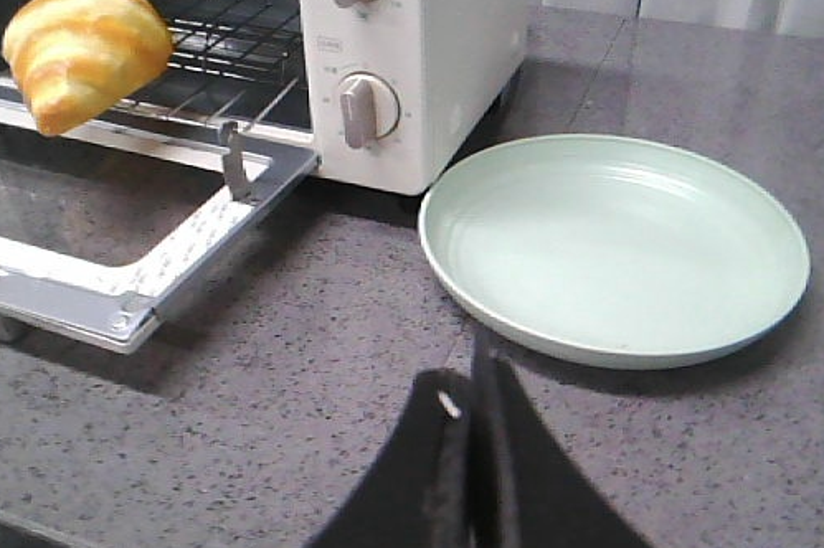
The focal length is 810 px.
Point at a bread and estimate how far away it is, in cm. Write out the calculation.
Pixel: (88, 40)
Endpoints: (19, 85), (151, 4)
Span in the image = √((151 − 19)² + (85 − 4)²) = 155 px
Physical span ≈ 7.9 cm
Depth = focal length × physical span / span in the image = 810 × 7.9 / 155 = 41.3 cm
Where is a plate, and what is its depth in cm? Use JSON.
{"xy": [613, 251], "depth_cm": 44.1}
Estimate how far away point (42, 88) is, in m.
0.394
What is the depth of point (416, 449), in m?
0.089
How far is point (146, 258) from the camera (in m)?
0.378
